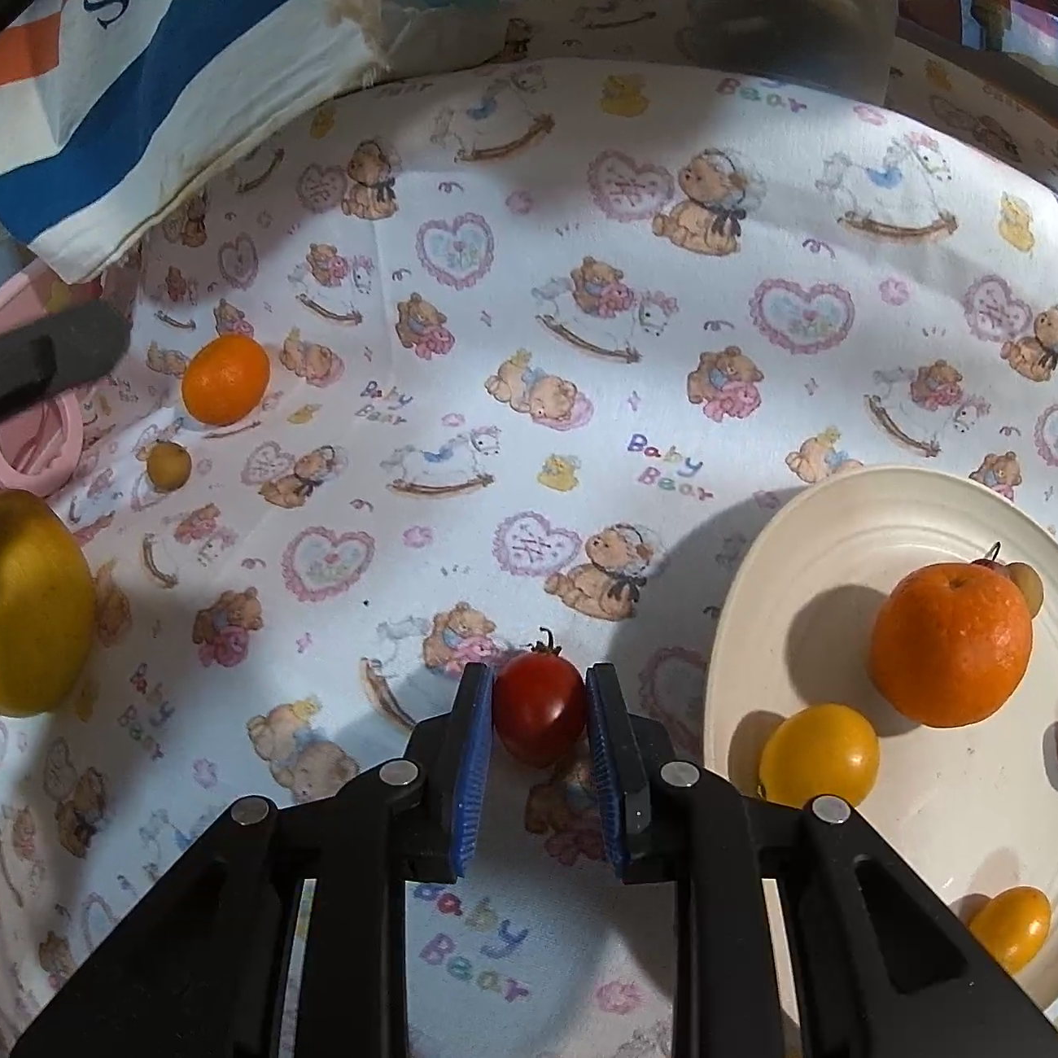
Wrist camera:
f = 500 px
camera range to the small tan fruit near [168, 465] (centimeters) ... 18.4
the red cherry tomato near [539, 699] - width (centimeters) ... 2.5
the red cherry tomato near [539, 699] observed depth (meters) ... 0.112
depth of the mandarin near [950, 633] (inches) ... 3.5
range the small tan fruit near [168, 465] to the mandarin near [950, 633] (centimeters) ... 29.5
